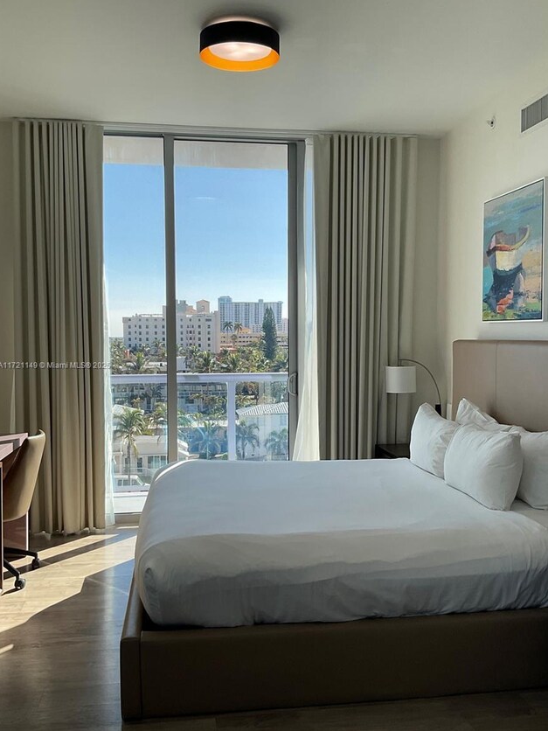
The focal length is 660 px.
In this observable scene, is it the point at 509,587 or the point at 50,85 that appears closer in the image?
the point at 509,587

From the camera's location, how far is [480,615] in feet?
8.43

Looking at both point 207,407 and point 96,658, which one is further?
point 207,407

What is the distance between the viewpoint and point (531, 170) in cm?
368

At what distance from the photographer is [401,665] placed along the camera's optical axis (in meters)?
2.53

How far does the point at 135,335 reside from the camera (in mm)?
5004

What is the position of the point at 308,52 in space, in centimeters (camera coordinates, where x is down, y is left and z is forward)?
(-162, -18, 344)

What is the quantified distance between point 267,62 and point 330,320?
2106 millimetres

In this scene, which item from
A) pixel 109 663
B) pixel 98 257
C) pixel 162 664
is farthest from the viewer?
pixel 98 257

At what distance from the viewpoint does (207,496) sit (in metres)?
3.24

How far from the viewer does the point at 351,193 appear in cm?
492

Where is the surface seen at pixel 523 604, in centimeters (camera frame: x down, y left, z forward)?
(94, -98, 261)

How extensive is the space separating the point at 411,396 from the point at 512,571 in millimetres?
2628

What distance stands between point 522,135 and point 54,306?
3.20 metres

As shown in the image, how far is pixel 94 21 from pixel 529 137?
2.37 metres

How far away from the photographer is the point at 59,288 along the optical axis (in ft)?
15.2

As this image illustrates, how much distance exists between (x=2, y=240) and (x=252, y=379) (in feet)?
6.75

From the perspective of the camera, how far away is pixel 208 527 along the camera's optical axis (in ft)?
8.91

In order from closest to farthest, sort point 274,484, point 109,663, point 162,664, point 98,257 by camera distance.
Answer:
point 162,664 → point 109,663 → point 274,484 → point 98,257

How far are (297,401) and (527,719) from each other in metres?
3.01

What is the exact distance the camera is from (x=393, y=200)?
498 cm

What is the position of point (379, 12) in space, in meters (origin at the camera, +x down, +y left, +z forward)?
(-1.60, -0.48, 3.01)

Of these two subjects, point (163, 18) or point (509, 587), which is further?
point (163, 18)
